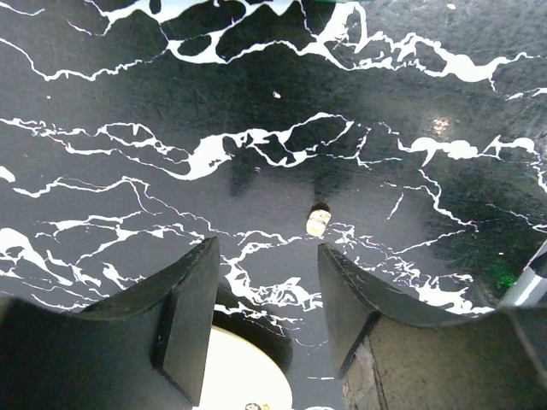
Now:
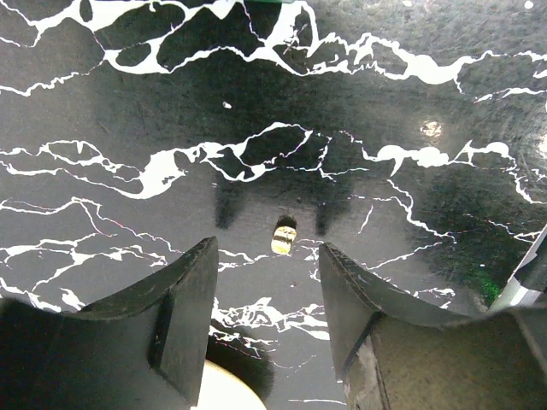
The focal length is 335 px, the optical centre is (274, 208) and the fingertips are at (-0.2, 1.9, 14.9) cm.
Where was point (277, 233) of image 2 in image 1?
[313, 215]
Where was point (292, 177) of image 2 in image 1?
[331, 164]
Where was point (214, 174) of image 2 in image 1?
[258, 159]
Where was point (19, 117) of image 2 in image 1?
[82, 100]
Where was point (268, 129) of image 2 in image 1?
[313, 118]
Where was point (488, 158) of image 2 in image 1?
[514, 152]
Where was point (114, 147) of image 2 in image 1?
[167, 130]
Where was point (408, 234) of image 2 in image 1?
[434, 221]
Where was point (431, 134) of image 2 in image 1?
[463, 128]
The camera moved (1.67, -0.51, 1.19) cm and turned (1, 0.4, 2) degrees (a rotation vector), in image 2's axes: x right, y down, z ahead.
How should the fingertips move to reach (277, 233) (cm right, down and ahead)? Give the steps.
Same point in image 1: (313, 215)
Lens distortion: small
Corrected for the turn = (313, 215) rotated by (-1, -0.4, -2) degrees = (311, 220)
Disparity in x = 311 - 277 = 34 px
Pixels from centre = 311 - 274 = 37 px
Depth = (focal length * move right - pixels from centre * move ahead) / disparity = (335 * 1.67 - 37 * 1.19) / 34 = (559.45 - 44.03) / 34 = 515.42 / 34 = 15.2 cm
Right of the camera = (x - centre x) * depth / focal length = (277 - 274) * 15.2 / 335 = 0.1 cm
Down from the camera = (y - centre y) * depth / focal length = (233 - 208) * 15.2 / 335 = 1.1 cm
Offset = (right, down, depth) - fingertips = (0.1, 1.1, 15.2) - (-0.2, 1.9, 14.9) = (0.3, -0.8, 0.3) cm
Between the fingers? maybe
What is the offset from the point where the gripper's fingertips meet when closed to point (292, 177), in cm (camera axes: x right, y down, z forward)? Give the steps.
Same point in image 1: (331, 164)
Lens distortion: small
Corrected for the turn = (331, 164) rotated by (-1, -0.4, -2) degrees = (327, 168)
Disparity in x = 327 - 292 = 35 px
Pixels from centre = 327 - 274 = 53 px
Depth = (focal length * move right - pixels from centre * move ahead) / disparity = (335 * 1.67 - 53 * 1.19) / 35 = (559.45 - 63.07) / 35 = 496.38 / 35 = 14.2 cm
Right of the camera = (x - centre x) * depth / focal length = (292 - 274) * 14.2 / 335 = 0.8 cm
Down from the camera = (y - centre y) * depth / focal length = (177 - 208) * 14.2 / 335 = -1.3 cm
Offset = (right, down, depth) - fingertips = (0.8, -1.3, 14.2) - (-0.2, 1.9, 14.9) = (1.0, -3.2, -0.7) cm
Between the fingers? no
